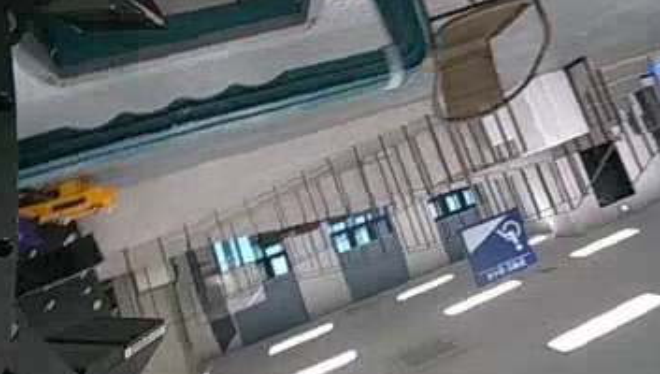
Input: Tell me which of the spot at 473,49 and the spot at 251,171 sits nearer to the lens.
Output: spot at 473,49
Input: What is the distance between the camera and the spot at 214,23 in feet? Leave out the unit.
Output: 1.1
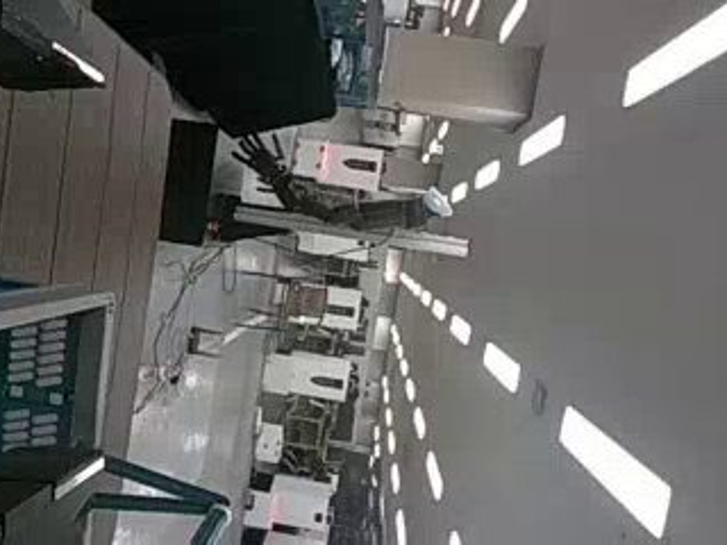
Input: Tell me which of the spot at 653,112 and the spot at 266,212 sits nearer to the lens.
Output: spot at 266,212
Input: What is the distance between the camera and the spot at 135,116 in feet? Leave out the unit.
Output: 2.3
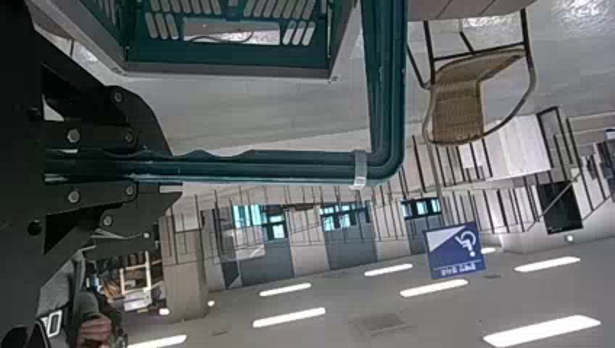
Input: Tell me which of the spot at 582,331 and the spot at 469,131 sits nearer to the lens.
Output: spot at 469,131
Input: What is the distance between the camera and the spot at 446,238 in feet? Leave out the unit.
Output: 12.1
